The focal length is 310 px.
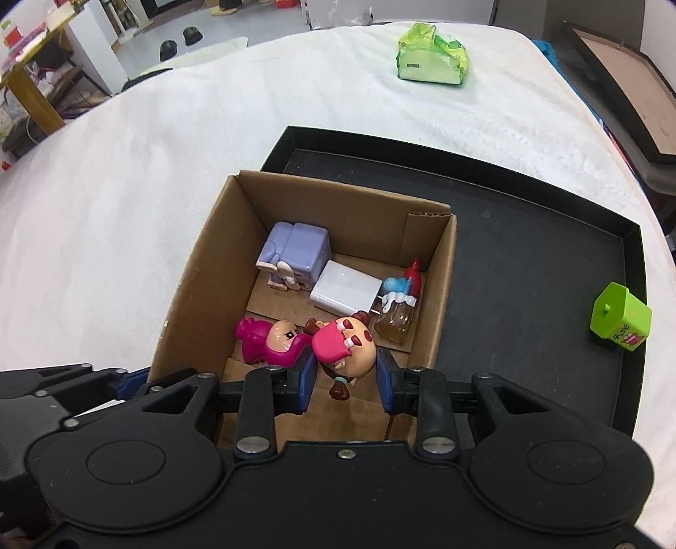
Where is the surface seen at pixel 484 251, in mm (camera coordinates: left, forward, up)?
(-132, 278, 26)

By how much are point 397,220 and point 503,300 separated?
13.6 cm

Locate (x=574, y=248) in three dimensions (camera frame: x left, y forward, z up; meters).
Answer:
(-0.245, 0.272, 0.033)

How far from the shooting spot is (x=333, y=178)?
0.318 metres

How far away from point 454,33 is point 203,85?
1.554ft

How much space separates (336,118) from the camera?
14.50 inches

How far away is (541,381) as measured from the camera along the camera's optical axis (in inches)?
9.22

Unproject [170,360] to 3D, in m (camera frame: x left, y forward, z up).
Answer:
(0.111, 0.172, -0.052)

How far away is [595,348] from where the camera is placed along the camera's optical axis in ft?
0.775

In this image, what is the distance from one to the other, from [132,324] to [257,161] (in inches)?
9.26

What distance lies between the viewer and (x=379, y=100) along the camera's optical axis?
0.376 metres

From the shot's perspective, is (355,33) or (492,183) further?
(355,33)

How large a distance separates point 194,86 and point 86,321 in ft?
1.382

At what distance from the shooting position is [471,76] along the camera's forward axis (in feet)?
1.272

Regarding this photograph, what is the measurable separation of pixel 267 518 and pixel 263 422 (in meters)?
0.029

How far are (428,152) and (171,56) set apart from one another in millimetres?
1973

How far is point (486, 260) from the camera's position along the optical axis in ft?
0.903

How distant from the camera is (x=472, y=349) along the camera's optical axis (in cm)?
25.0

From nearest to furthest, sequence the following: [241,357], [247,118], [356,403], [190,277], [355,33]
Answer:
[190,277]
[356,403]
[241,357]
[247,118]
[355,33]

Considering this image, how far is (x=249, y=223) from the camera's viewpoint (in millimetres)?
237

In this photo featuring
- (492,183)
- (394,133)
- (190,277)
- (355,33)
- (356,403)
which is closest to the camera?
(190,277)

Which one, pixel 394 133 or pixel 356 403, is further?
pixel 394 133

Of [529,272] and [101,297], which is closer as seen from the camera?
[529,272]
